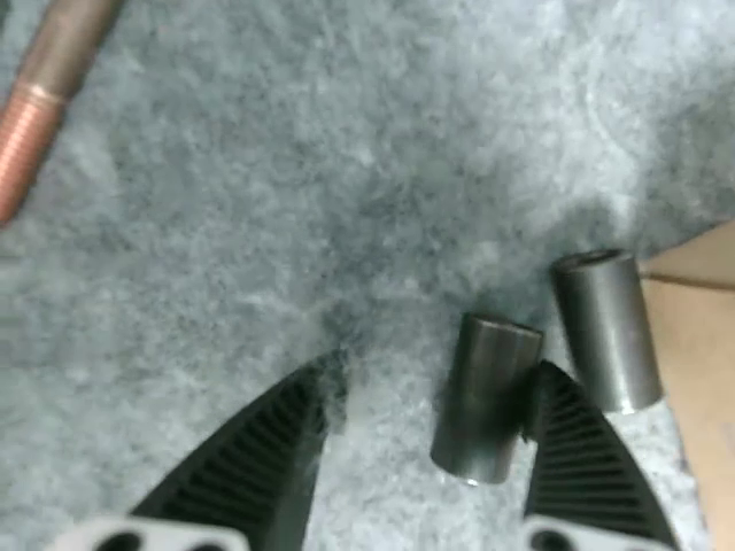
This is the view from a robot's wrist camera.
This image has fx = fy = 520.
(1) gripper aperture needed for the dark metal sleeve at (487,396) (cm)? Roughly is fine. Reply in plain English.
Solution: I'd put it at 2 cm.
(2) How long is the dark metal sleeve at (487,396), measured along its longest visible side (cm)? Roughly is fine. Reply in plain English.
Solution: It's 4 cm long.
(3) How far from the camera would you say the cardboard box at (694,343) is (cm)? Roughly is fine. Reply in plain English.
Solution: Roughly 12 cm from the viewpoint.
